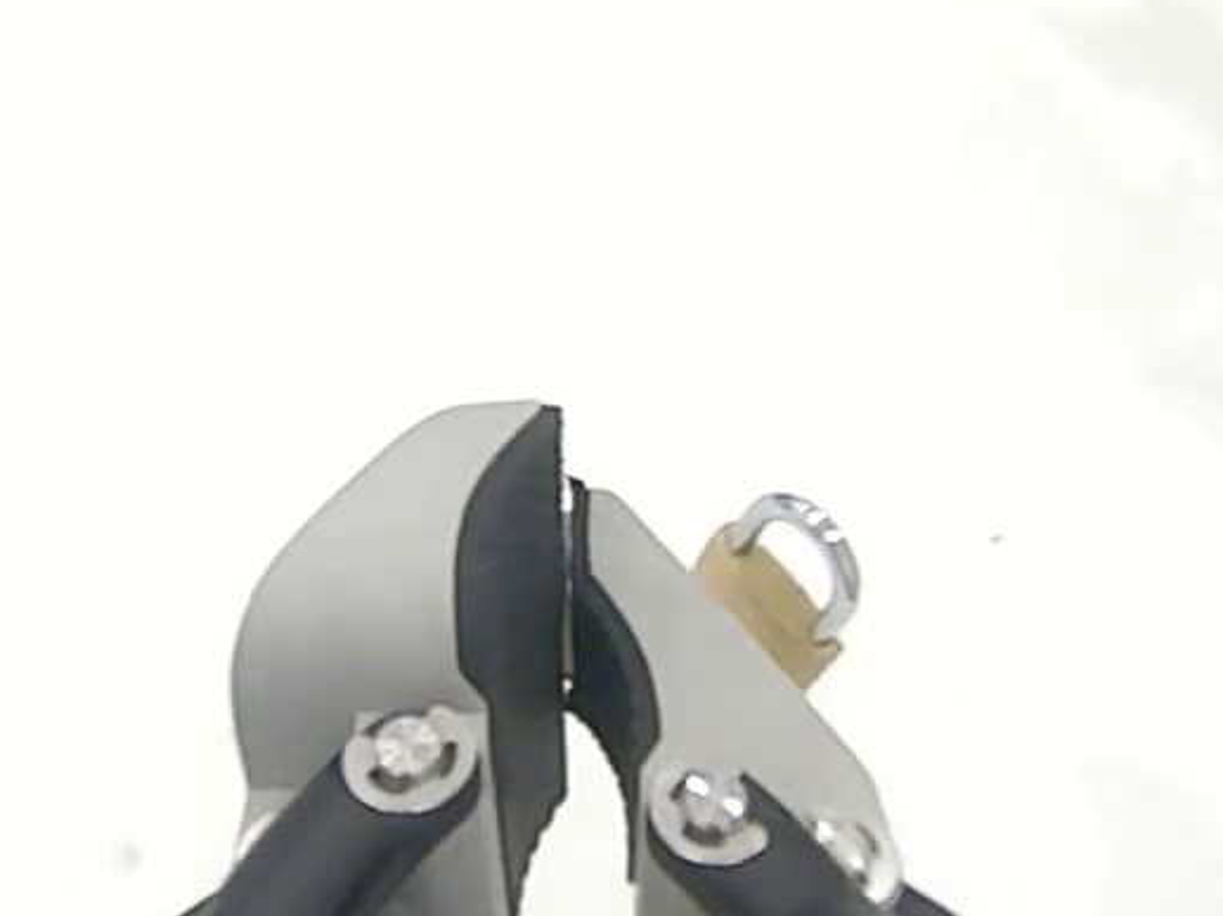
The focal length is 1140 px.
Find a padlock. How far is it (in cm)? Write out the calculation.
Pixel: (786, 592)
Edges: (735, 519), (844, 634)
Size in pixels = sqrt((844 - 735)^2 + (634 - 519)^2) = 158 px
True size: about 3.9 cm
Distance from the camera = focal length * true size / size in pixels = 1140 * 3.9 / 158 = 28.1 cm
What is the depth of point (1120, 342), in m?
0.411
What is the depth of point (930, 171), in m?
0.443
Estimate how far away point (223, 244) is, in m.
0.348
